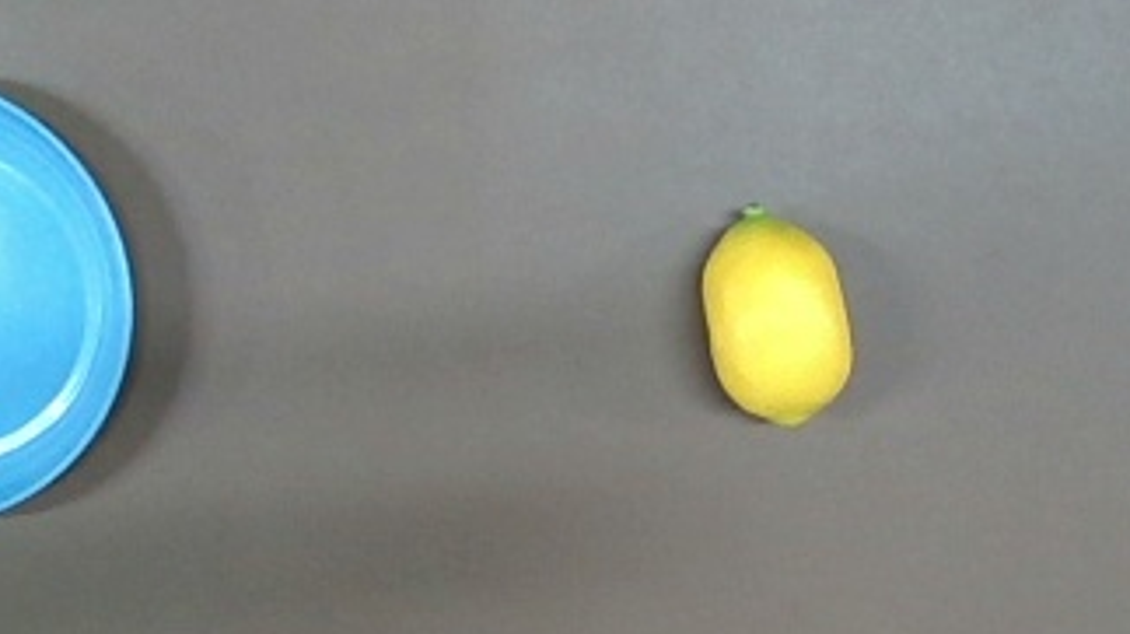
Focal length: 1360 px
A grasp on the lemon requires a jaw opening of about 6cm.
The true length of the lemon, not its pixel size, is 9cm.
